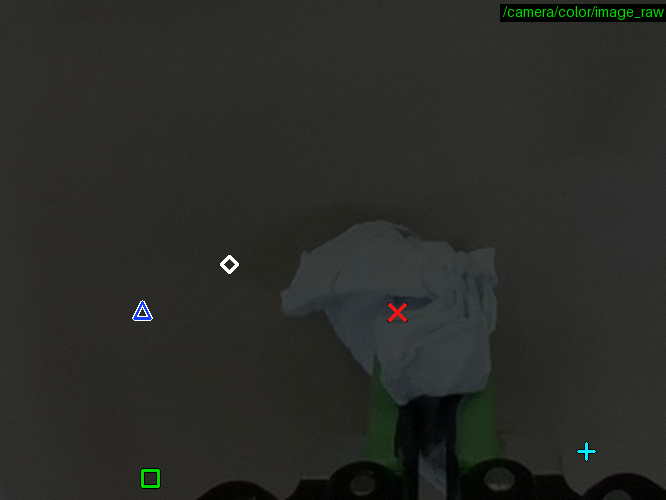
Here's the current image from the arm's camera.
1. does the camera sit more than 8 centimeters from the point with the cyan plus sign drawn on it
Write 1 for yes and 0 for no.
1
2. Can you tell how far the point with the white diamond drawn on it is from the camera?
Around 17.7 centimeters.
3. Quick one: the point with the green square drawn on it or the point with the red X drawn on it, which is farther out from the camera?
The point with the green square drawn on it.
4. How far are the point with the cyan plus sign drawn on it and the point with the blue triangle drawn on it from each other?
Around 11.8 centimeters.
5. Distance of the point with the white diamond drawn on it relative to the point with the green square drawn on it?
Around 6.2 centimeters.
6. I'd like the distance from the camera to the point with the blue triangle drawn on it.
Around 17.9 centimeters.
